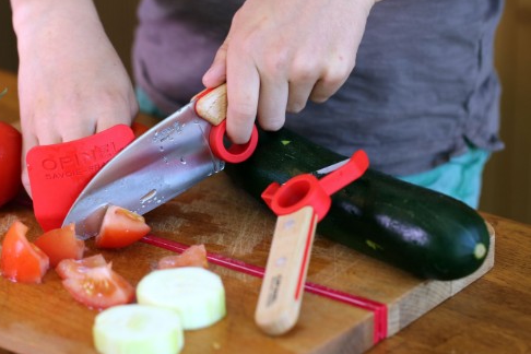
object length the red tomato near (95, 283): 4.6cm
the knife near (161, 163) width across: 4.2cm
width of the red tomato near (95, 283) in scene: 2.7cm
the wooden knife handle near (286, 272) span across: 2.2cm
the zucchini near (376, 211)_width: 4.6cm
